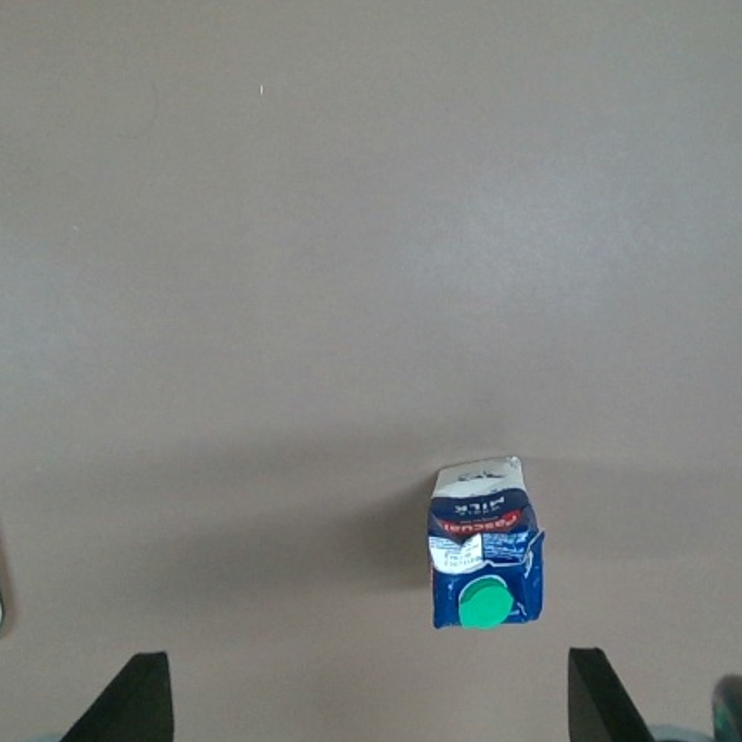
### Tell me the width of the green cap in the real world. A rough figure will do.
3 cm

